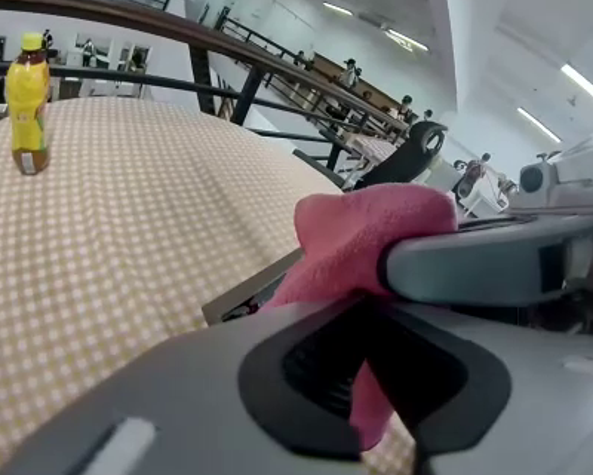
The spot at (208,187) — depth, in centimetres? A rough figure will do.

The depth is 44 centimetres.

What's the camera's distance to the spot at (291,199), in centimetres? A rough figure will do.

It's roughly 54 centimetres from the lens.

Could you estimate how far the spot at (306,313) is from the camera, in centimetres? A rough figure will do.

Around 9 centimetres.

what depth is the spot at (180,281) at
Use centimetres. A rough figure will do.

Roughly 31 centimetres.

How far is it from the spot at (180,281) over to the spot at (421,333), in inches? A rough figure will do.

Straight line: 12 inches.

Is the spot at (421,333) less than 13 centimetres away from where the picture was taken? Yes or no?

yes

